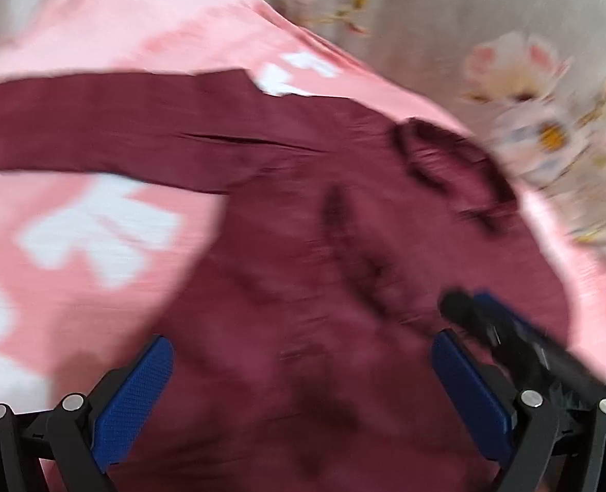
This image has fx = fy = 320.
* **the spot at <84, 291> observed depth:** 15.7 centimetres
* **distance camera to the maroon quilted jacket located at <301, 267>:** 22.2 centimetres
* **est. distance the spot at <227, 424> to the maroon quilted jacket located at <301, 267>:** 11.8 centimetres
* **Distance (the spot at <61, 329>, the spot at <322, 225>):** 20.5 centimetres
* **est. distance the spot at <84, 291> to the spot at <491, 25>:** 62.1 centimetres
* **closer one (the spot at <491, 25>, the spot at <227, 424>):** The spot at <227, 424>
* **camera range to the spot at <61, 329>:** 13.7 centimetres
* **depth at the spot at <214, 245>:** 21.2 centimetres
